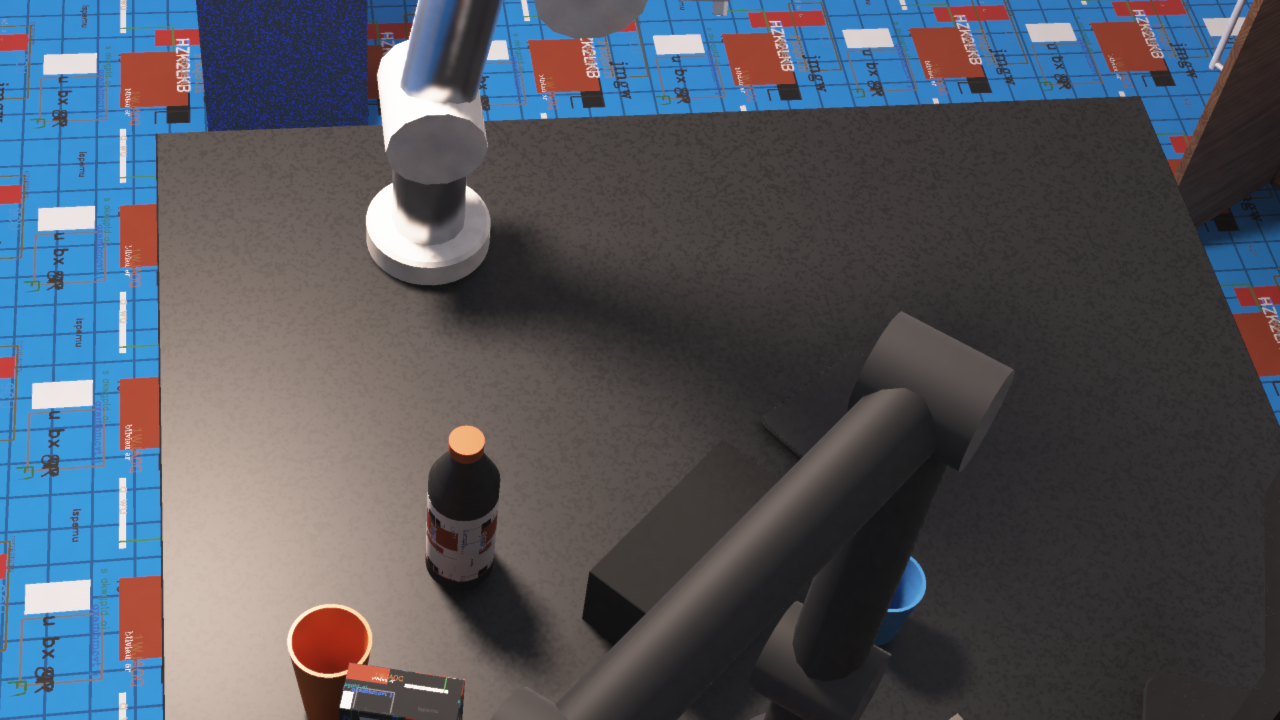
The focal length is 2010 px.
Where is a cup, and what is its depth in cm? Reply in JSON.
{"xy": [327, 652], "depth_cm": 171.4}
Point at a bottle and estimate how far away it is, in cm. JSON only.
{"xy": [462, 512], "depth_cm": 171.6}
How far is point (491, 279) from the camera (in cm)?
204.3
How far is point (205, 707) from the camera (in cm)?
171.9
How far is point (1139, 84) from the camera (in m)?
3.58
